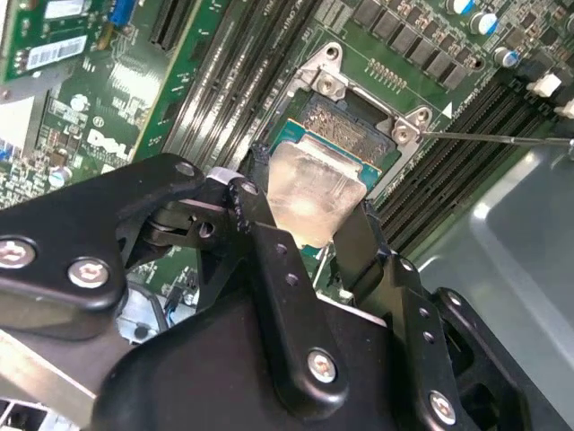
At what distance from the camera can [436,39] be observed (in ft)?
0.518

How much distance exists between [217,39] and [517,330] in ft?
0.606

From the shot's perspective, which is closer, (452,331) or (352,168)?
(452,331)

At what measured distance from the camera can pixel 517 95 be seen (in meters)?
0.169

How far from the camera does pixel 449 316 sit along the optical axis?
0.106m

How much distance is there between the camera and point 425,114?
178 millimetres

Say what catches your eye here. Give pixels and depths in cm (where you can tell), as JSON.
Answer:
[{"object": "cpu", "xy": [309, 189], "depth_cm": 14.5}, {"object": "thin metal lever rod", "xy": [502, 137]}]

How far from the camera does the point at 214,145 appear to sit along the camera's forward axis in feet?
0.603

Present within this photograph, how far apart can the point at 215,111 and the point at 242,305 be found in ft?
0.407

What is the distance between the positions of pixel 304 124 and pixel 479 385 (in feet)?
0.424

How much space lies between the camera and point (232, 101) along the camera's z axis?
0.562 ft

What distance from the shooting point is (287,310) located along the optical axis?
7.0 cm

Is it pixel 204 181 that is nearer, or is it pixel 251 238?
pixel 251 238

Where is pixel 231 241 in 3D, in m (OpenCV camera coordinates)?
(-0.015, 0.008, 0.101)

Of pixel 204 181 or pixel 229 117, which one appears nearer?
pixel 204 181

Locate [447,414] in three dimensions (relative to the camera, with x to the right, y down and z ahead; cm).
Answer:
(3.0, 3.7, 6.6)

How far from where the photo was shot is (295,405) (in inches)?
2.27

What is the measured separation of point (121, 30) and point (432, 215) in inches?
7.35
